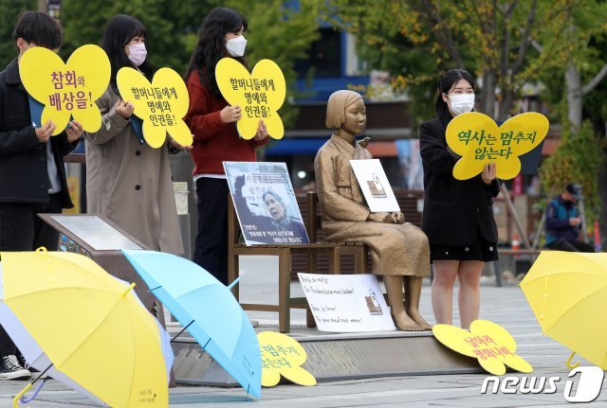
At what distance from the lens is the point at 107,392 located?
10.2 meters

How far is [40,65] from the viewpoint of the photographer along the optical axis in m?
13.3

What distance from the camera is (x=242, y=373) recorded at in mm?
11507

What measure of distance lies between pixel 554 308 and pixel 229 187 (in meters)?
2.34

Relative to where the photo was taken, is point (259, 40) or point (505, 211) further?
point (259, 40)

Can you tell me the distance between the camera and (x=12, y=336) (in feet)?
37.2

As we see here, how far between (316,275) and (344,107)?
143 centimetres

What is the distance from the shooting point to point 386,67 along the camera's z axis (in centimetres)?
5866

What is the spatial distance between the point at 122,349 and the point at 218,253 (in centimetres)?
543

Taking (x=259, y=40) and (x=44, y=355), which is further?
(x=259, y=40)

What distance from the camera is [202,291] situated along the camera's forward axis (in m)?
11.3

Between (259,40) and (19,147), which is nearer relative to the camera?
(19,147)

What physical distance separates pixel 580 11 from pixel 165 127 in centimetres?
2674

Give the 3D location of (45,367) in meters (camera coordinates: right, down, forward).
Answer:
(-1.20, 0.77, 11.47)

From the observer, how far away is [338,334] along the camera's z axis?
14.4 metres

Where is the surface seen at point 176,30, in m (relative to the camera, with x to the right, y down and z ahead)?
(-3.73, -5.12, 72.41)

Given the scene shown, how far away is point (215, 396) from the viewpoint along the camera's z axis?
40.6 ft

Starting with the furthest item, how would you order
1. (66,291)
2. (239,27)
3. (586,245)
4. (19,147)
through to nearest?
1. (586,245)
2. (239,27)
3. (19,147)
4. (66,291)

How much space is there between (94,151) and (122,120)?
0.63m

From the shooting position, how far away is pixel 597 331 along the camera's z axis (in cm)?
1401

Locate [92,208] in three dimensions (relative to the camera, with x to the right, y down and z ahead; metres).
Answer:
(-1.25, 0.03, 14.58)

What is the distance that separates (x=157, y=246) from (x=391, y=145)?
6446 cm

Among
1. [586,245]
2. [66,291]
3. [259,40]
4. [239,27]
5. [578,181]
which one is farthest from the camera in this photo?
[259,40]
